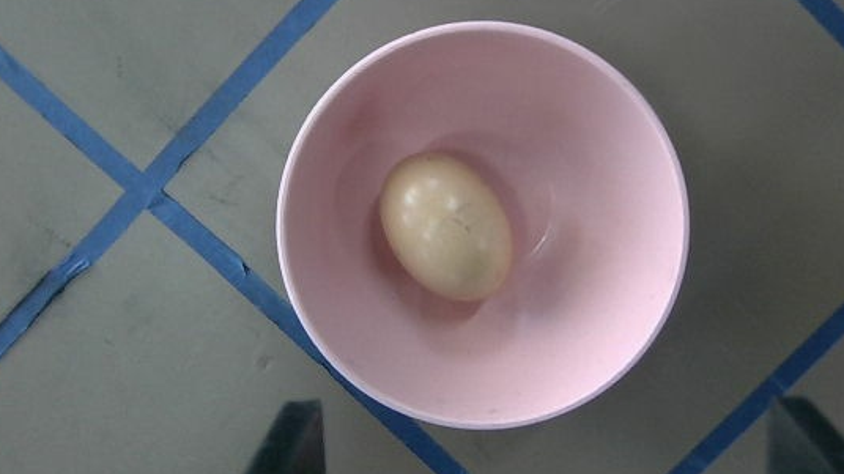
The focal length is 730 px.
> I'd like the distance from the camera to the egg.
around 264 mm
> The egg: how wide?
around 58 mm
